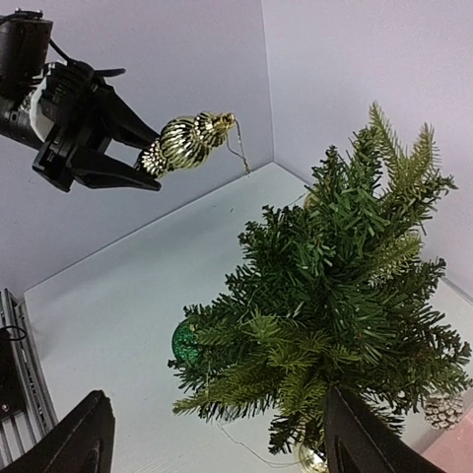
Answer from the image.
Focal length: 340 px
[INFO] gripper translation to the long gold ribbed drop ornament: left 18 mm; up 49 mm; forward 169 mm
